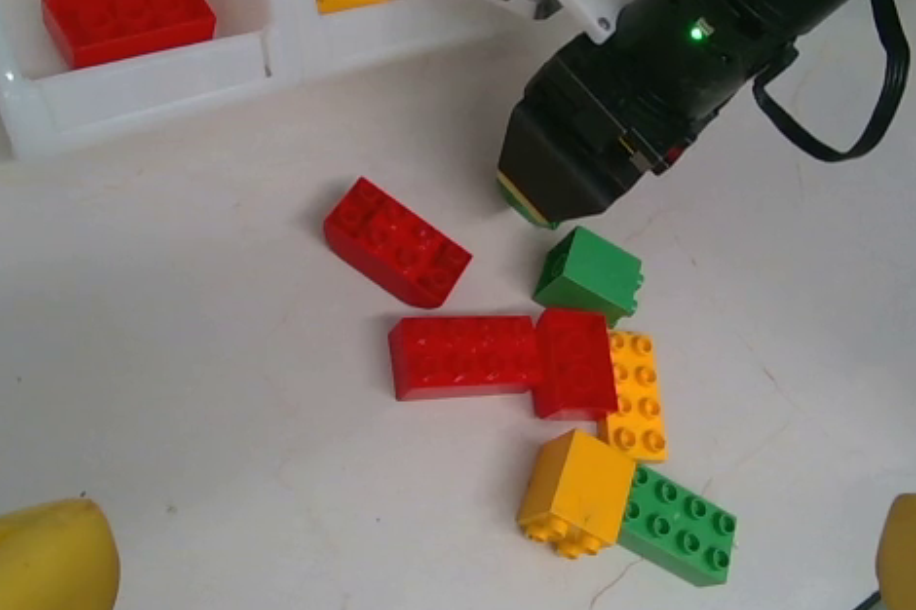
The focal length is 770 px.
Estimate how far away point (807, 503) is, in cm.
39.6
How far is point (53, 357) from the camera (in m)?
0.282
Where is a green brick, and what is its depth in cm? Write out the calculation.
Position in the image: (679, 531)
Edge pixels: (659, 566), (696, 495)
Size in pixels = sqrt((696 - 659)^2 + (566 - 495)^2) = 80 px
Actual size: about 3.5 cm
Distance = focal length * actual size / size in pixels = 770 * 3.5 / 80 = 33.7 cm
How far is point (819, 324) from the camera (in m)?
0.459
